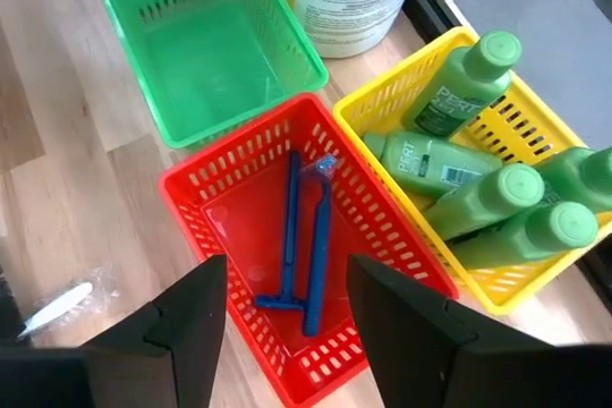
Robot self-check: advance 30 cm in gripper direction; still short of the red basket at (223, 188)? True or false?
false
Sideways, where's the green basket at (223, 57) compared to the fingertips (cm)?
Roughly 3.9 cm left.
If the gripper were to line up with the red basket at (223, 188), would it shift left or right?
The red basket at (223, 188)? left.
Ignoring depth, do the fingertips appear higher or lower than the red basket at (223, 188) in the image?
In the image, the fingertips appear lower than the red basket at (223, 188).
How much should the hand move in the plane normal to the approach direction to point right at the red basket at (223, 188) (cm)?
The gripper should go 3.5 cm left and 2.8 cm down.
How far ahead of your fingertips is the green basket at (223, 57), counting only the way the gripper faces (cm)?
Around 23.1 cm to go.
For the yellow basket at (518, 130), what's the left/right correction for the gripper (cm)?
Probably 16.4 cm right.
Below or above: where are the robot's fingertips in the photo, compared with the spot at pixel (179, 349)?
The robot's fingertips appear above the spot at pixel (179, 349) in the photo.
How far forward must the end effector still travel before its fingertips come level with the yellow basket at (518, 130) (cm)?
15.1 cm along the approach axis.
